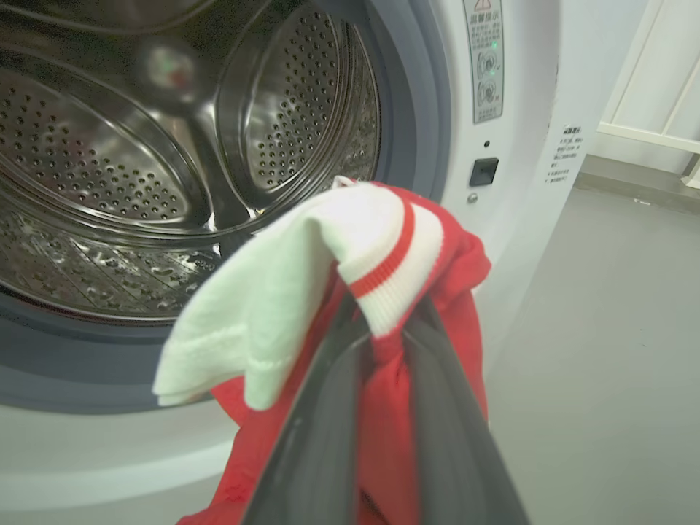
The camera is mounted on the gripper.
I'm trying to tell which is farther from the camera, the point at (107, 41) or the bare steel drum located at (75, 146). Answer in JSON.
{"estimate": "bare steel drum located at (75, 146)"}
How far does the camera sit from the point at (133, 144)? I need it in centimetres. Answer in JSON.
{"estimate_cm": 53.4}
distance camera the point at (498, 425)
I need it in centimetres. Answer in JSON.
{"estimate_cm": 61.4}
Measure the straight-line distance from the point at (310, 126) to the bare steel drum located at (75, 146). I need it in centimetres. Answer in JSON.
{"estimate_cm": 32.9}
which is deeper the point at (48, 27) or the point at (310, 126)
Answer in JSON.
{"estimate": "point at (310, 126)"}
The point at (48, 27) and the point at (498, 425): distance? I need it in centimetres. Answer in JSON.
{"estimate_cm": 83.9}
